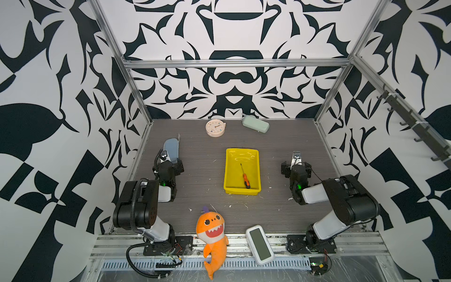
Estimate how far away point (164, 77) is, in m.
1.036
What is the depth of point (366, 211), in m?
0.462
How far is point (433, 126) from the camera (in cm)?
58.2
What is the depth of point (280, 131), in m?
1.207
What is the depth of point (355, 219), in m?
0.459
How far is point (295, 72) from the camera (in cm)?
102.1
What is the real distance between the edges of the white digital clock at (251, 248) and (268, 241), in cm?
7.8
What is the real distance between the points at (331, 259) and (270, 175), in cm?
41.7
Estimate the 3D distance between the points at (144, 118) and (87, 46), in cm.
56.6
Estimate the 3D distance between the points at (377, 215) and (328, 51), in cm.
80.6
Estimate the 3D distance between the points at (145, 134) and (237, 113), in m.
0.649
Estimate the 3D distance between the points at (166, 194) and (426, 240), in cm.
92.2
